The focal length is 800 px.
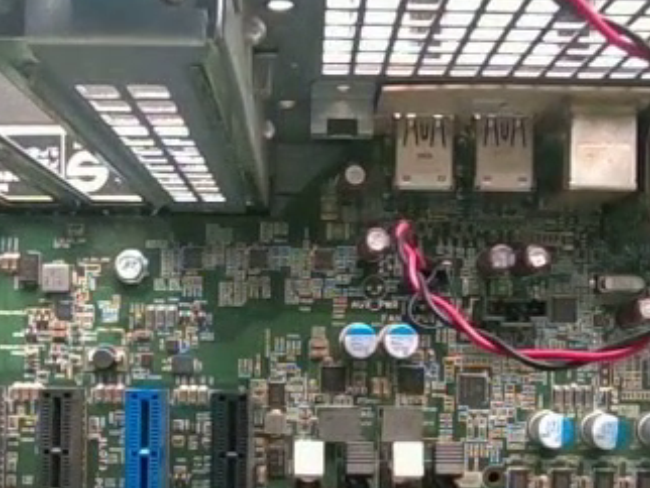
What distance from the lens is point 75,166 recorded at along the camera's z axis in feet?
0.649

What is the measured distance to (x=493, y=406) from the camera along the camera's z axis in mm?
191

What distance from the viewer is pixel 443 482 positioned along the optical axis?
0.575 ft

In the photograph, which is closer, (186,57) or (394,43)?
(186,57)

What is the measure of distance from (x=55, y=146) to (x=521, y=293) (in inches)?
4.73

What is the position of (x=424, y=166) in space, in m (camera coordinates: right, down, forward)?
(0.022, -0.017, 0.183)

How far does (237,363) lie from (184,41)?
0.114 metres

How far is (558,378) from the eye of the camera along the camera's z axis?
0.633 ft

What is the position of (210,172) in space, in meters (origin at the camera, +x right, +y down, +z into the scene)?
(-0.022, -0.013, 0.152)

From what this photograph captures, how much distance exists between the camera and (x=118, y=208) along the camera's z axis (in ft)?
0.635

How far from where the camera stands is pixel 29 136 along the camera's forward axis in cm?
19.7

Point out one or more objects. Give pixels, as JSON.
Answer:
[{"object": "red-black cable", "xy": [588, 355]}]

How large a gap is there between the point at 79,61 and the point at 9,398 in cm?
12.2

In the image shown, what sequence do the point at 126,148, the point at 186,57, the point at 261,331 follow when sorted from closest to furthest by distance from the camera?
1. the point at 186,57
2. the point at 126,148
3. the point at 261,331

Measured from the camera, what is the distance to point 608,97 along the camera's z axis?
0.169 metres

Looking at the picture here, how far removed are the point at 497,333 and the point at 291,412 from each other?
0.053m

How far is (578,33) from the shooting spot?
14.1cm

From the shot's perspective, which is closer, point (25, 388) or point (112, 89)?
point (112, 89)
